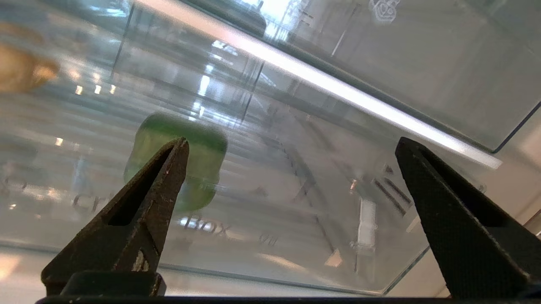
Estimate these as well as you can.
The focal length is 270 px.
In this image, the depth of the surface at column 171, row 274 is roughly 20.0 centimetres.
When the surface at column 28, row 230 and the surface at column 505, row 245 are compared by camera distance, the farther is the surface at column 28, row 230.
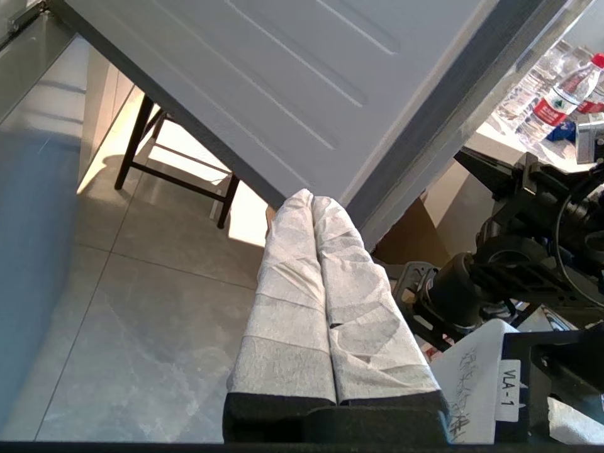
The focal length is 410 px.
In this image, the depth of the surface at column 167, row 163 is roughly 177.3 centimetres.
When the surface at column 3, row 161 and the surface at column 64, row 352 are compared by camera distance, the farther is the surface at column 64, row 352.
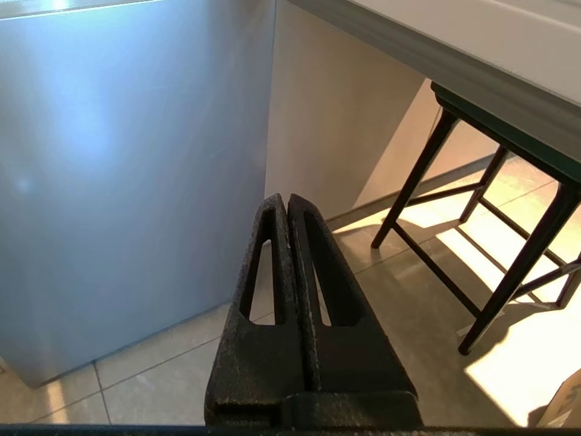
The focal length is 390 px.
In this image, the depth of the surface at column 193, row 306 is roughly 101.0 centimetres.
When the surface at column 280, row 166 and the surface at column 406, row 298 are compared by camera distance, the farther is the surface at column 406, row 298.
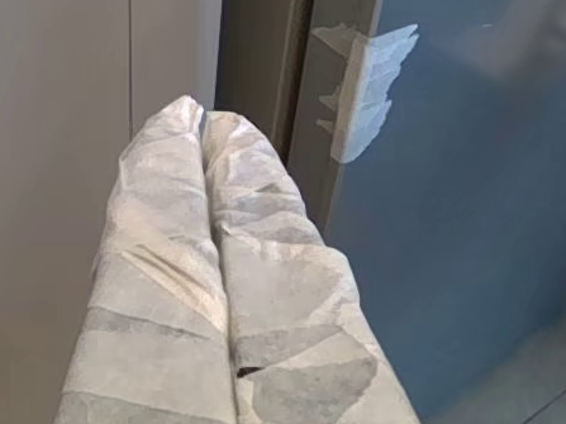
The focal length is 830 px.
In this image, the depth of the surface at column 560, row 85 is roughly 69.2 centimetres.
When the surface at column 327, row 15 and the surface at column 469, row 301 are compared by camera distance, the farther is the surface at column 469, row 301.
